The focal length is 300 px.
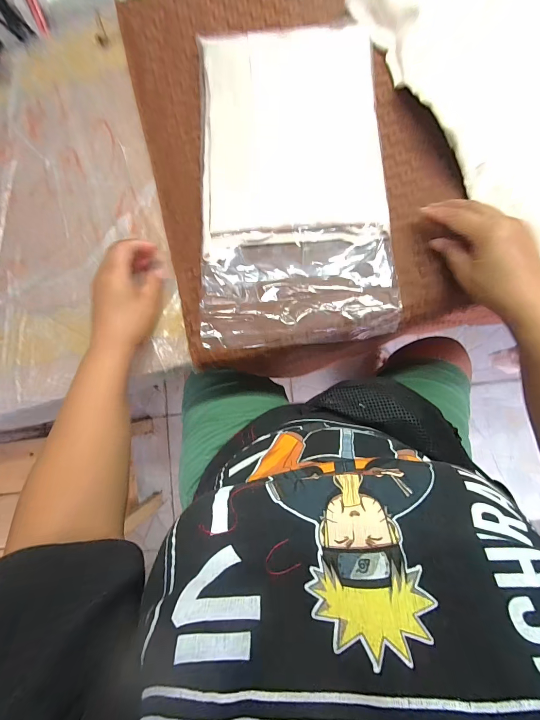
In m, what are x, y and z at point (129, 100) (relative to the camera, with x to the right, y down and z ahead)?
(-0.181, -0.334, 0.388)

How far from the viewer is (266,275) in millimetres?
351

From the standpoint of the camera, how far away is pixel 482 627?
142mm

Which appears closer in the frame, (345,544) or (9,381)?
(345,544)

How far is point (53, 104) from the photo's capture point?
0.401m

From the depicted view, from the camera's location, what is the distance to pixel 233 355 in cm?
35.2

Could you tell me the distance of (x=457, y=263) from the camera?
0.982 feet

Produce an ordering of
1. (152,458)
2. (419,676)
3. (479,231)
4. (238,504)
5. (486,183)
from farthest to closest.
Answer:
(152,458)
(486,183)
(479,231)
(238,504)
(419,676)

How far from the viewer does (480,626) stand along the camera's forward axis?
142 millimetres

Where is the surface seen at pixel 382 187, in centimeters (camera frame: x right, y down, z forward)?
(13.0, -19.8, 34.6)

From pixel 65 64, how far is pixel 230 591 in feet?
2.055

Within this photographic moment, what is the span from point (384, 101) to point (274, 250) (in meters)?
0.225

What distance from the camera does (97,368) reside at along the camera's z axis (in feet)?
0.958

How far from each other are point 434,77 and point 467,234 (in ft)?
0.765

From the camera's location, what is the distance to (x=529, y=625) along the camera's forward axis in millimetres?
137

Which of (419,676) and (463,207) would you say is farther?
(463,207)

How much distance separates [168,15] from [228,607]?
625 mm

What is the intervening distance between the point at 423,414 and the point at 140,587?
34.3 cm

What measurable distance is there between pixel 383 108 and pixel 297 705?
51.9 centimetres

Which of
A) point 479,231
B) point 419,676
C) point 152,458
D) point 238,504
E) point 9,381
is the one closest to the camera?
point 419,676

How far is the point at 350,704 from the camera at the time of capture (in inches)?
5.00

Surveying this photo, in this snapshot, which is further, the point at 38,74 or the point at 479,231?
the point at 38,74

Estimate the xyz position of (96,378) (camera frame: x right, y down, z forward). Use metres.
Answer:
(-0.167, 0.018, 0.290)
